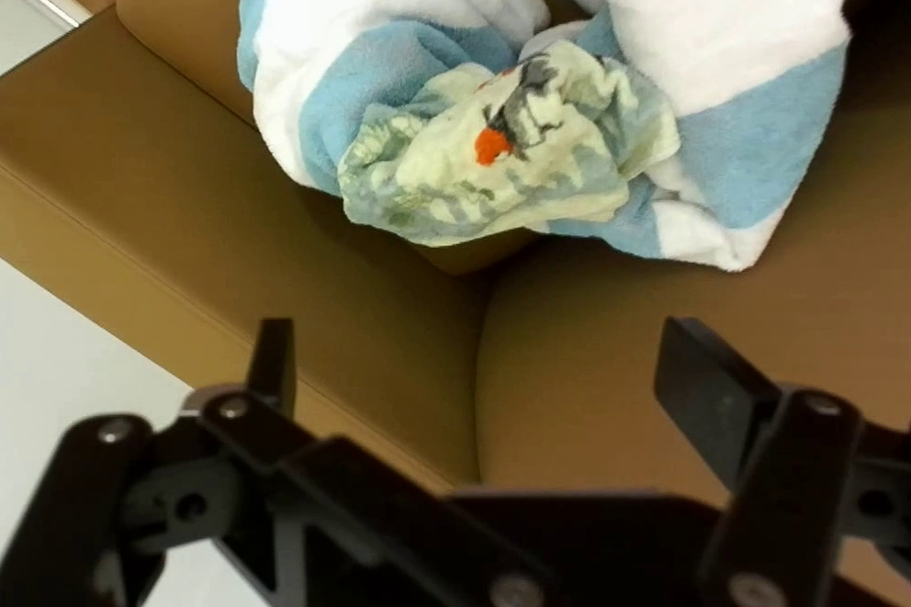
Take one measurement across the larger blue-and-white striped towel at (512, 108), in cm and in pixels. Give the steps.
True size ≈ 39.4 cm
Edge pixels: (254, 108), (831, 108)
Apparent size = 831 - 254 = 577 px
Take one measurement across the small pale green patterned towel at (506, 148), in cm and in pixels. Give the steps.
True size ≈ 20.9 cm
Edge pixels: (340, 187), (669, 110)
Apparent size = sqrt((669 - 340)^2 + (187 - 110)^2) = 338 px
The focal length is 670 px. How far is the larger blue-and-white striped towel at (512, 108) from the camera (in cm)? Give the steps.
Depth = focal length * true size / apparent size = 670 * 39.4 / 577 = 45.8 cm
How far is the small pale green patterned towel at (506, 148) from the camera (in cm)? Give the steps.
Depth = focal length * true size / apparent size = 670 * 20.9 / 338 = 41.4 cm
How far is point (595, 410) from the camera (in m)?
0.556
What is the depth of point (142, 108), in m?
0.629
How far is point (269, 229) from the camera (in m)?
0.645
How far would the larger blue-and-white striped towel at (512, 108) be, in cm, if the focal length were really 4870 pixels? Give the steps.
Depth = focal length * true size / apparent size = 4870 * 39.4 / 577 = 332.5 cm
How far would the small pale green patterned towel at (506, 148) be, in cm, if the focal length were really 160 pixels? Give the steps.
Depth = focal length * true size / apparent size = 160 * 20.9 / 338 = 9.9 cm
